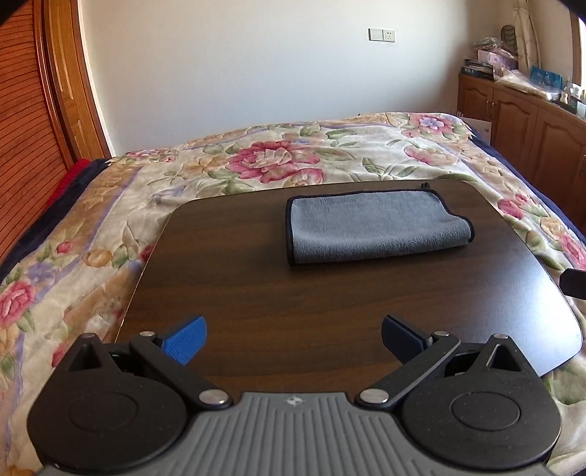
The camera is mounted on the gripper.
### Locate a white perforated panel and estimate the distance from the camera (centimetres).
I can't tell, because I don't see any white perforated panel.

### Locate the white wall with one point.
(256,73)

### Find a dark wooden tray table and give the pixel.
(256,293)

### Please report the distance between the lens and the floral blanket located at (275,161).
71.7 cm

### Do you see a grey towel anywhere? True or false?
true

